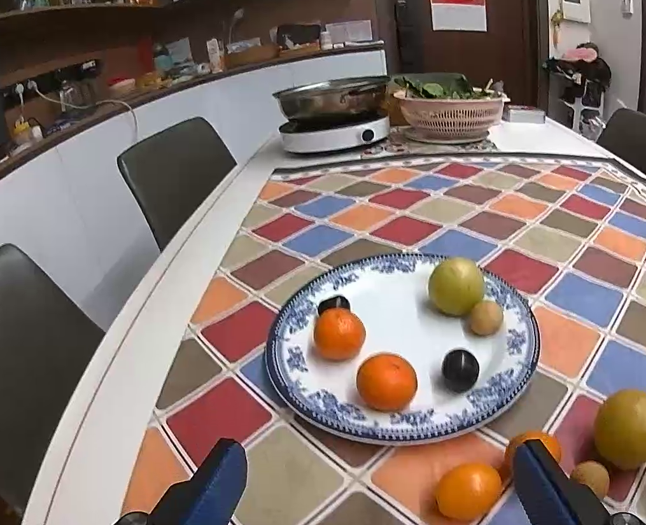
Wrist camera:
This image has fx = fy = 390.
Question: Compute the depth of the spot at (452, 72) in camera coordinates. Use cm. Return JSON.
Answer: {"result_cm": 215.8}

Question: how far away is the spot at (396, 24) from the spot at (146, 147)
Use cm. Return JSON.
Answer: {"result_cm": 186.3}

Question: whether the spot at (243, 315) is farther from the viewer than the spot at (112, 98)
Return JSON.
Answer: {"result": false}

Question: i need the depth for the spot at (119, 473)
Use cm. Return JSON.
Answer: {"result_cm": 24.3}

